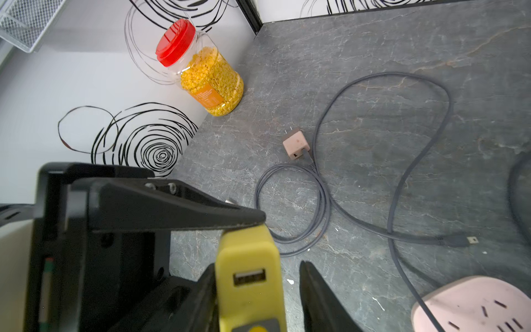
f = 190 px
Q1. How far away does the yellow charger adapter at [247, 259] sit from the point where this was shot, in inches? A rough figure will do. Write numbers in words.
A1. three inches

